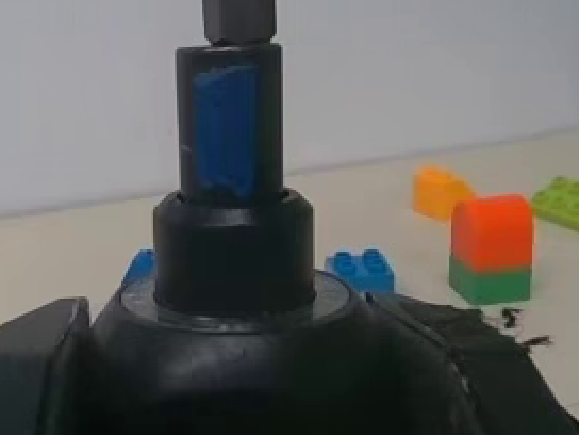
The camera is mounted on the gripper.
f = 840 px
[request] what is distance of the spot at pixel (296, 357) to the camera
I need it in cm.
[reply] 7.9
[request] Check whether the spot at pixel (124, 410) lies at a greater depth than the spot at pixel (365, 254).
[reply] No
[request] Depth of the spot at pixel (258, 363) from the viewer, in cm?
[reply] 7.8
